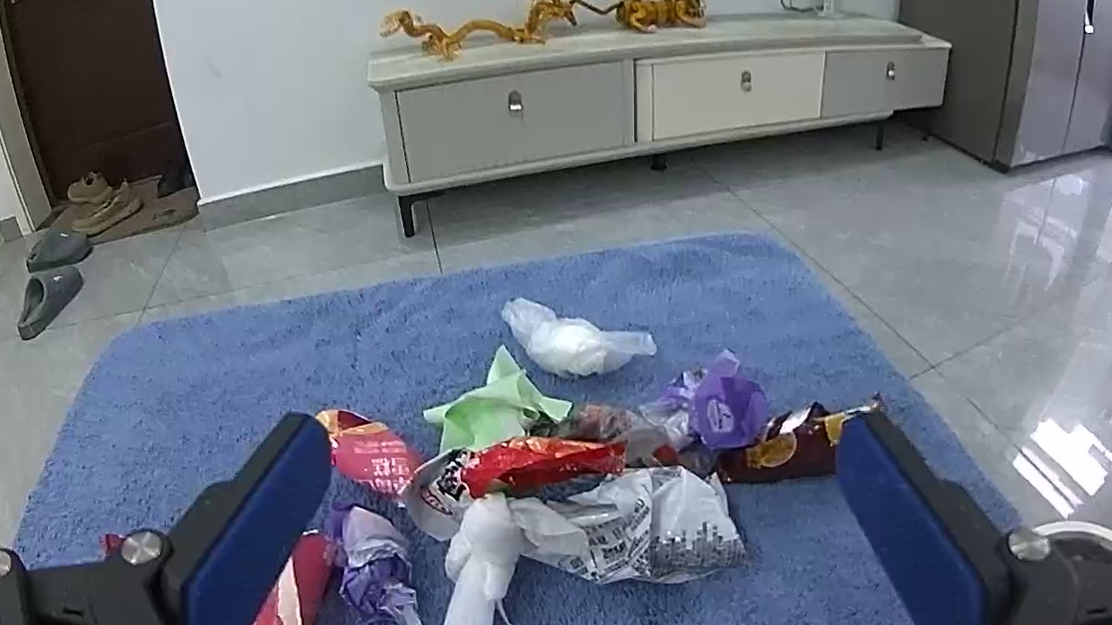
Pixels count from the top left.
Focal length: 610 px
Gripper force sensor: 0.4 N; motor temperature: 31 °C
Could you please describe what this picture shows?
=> A two-fingered gripper is held over assorted crumpled wrappers and plastic scraps on a blue rug in a tiled room with a low cabinet.
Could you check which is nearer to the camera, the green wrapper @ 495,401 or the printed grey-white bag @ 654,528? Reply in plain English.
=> Between the green wrapper @ 495,401 and the printed grey-white bag @ 654,528, the lens is nearest to the printed grey-white bag.
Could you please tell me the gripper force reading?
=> It is 0.4 N.
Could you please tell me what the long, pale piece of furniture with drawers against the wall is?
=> It is a low cabinet.
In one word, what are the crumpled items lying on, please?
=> Rug
